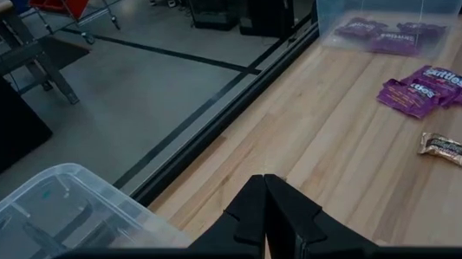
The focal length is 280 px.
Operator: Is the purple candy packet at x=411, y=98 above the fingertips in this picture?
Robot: Yes
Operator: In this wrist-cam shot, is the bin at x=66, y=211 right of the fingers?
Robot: No
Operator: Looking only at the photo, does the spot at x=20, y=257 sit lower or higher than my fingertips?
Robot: Lower
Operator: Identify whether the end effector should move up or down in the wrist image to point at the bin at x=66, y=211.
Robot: down
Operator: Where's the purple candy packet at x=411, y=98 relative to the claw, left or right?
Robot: right
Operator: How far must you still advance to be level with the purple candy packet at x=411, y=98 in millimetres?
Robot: 296
